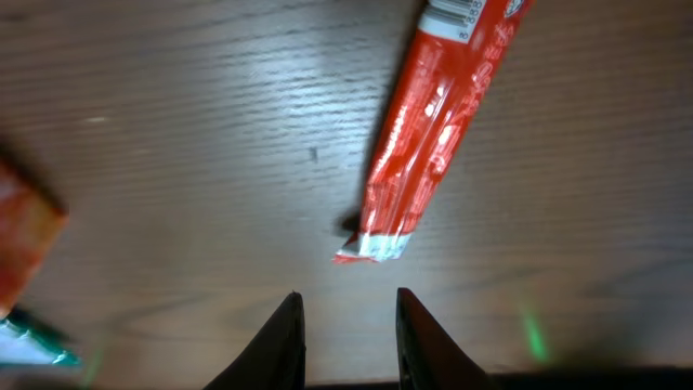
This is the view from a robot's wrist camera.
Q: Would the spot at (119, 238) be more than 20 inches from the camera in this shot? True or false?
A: false
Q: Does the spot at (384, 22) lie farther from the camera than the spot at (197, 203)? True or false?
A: false
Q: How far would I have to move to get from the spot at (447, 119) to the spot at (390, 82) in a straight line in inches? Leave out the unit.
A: 0.9
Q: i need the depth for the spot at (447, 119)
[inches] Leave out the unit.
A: 4.5
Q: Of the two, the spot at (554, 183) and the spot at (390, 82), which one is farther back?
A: spot at (554, 183)
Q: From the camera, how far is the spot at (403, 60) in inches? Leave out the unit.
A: 4.4
